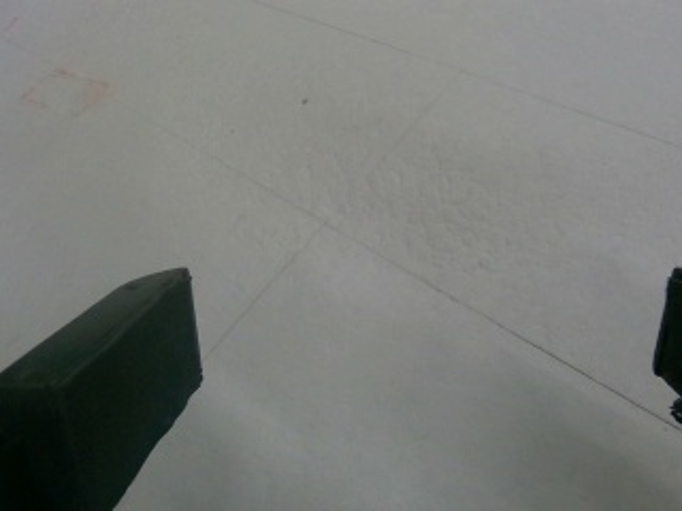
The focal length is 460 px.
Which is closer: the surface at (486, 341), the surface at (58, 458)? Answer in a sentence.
The surface at (58, 458) is in front.
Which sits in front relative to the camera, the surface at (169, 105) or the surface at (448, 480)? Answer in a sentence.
The surface at (448, 480) sits closer.
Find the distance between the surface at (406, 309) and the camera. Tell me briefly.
15.0cm or so.
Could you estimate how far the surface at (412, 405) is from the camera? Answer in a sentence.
The camera is 13.5cm from the surface at (412, 405).
